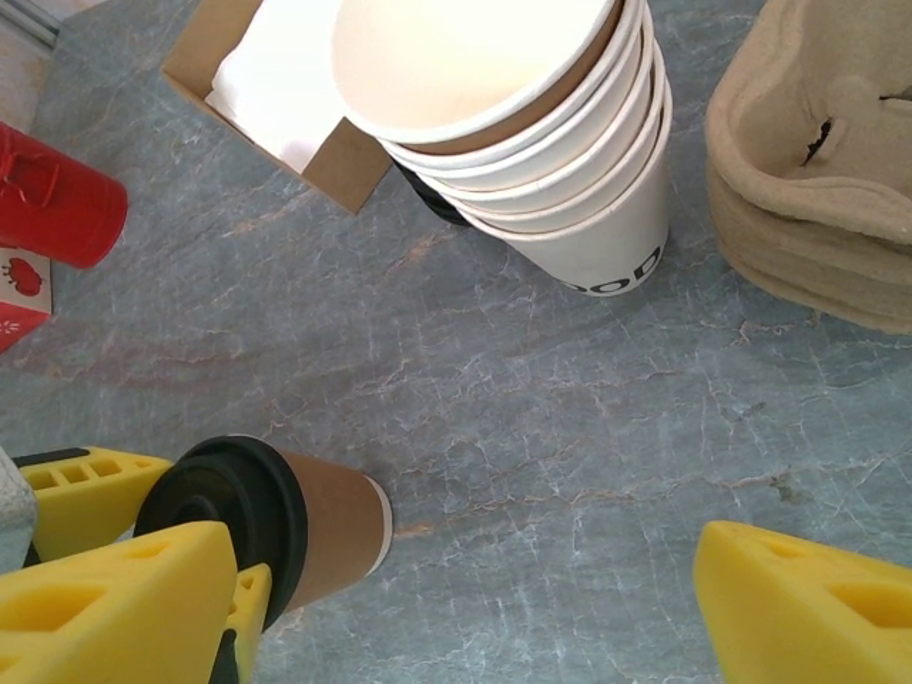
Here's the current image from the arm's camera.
### State whether the gripper appears to the left or right of the cup in the photo.
Right.

### Considering only straight-line distance, is the black lid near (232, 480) more than 30 cm from the gripper's fingertips?
No.

